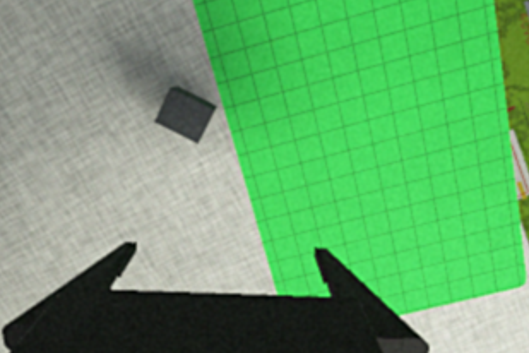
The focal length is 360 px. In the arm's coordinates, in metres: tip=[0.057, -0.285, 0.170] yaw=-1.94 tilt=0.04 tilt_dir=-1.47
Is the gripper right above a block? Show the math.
Block: pixel (185, 113)
Spot straight below the gripper: (230, 168)
Offset right in the picture ≈ -0.031 m
Offset up in the picture ≈ 0.050 m
Picture right, in the arm's axes = (cos(yaw), sin(yaw)) = (cos(-1.94), sin(-1.94)) = (-0.361, -0.933)
Picture up, in the arm's axes = (-sin(yaw), cos(yaw)) = (0.933, -0.361)
Move = offset right × picture right + offset up × picture up = -0.031 × (-0.361, -0.933) + 0.050 × (0.933, -0.361) = (0.058, 0.011) m
Target = tip + move = (0.057, -0.285) + (0.058, 0.011) = (0.115, -0.274) m
Length of the move = √(0.058² + 0.011²) = 0.059 m
Lined up (within 0.02 m)? 0.059 ≥ 0.02, so no
